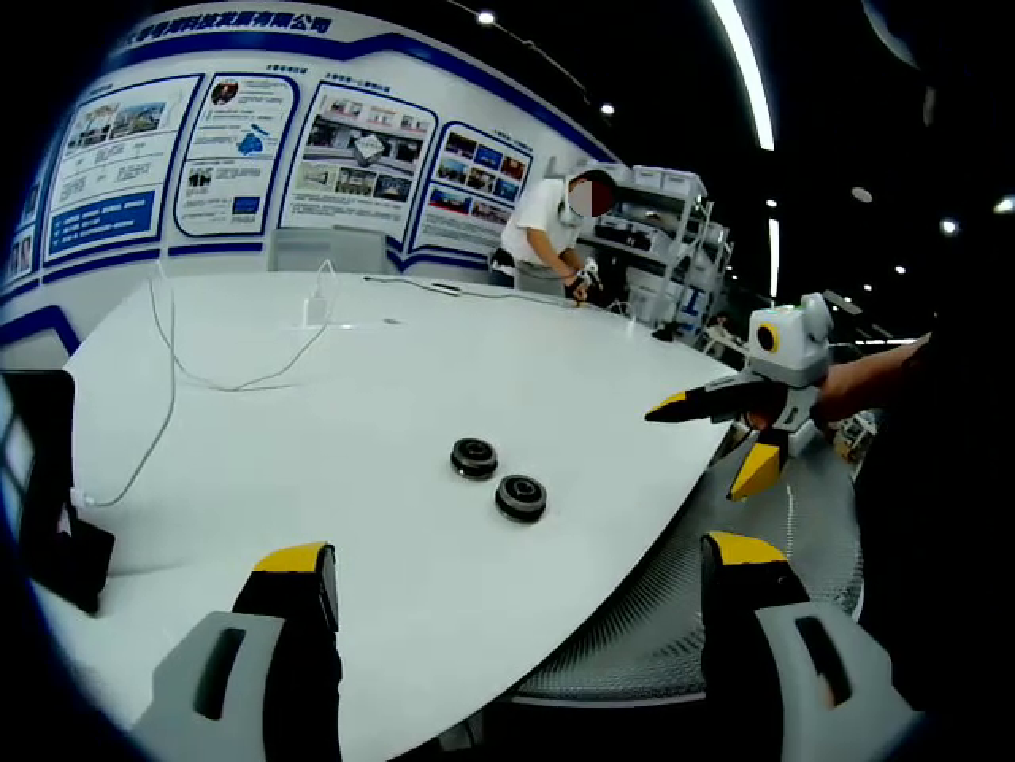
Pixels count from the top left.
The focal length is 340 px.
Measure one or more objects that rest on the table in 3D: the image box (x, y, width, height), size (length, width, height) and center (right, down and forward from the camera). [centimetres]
black round roller: [495, 475, 52, 47], [4.1, 3.5, 2.1], [1.0, 10.1, 26.8] cm

